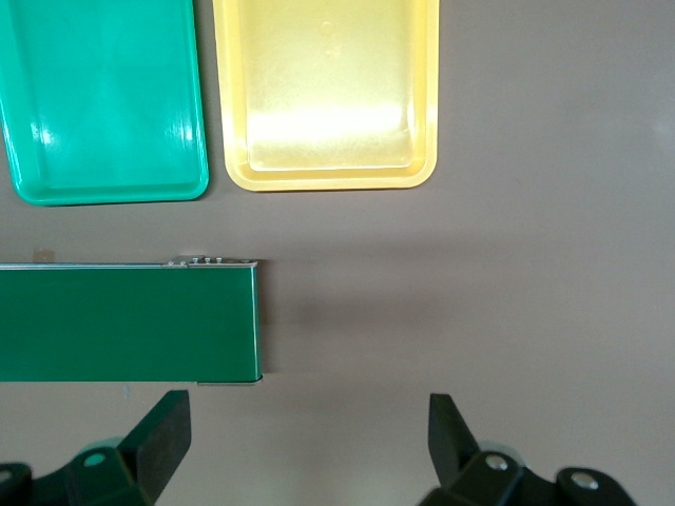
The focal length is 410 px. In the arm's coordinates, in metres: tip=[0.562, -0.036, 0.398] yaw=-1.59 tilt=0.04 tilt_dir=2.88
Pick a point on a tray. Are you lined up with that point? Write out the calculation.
Tray: at (329, 81)
Where the gripper would land: (332, 253)
Offset right in the image ≈ 0.000 m
Offset up in the image ≈ 0.220 m
Image right, in the arm's axes = (cos(yaw), sin(yaw)) = (cos(-1.59), sin(-1.59)) = (-0.019, -1.000)
Image up, in the arm's axes = (-sin(yaw), cos(yaw)) = (1.000, -0.019)
Move = offset right · image right + offset up · image up = 0.000 · (-0.019, -1.000) + 0.220 · (1.000, -0.019) = (0.220, -0.004) m
New position = tip + move = (0.562, -0.036) + (0.220, -0.004) = (0.782, -0.040) m
Distance to move = √(0.220² + (-0.004)²) = 0.220 m
Lined up (within 0.02 m)? 0.220 ≥ 0.02, so no
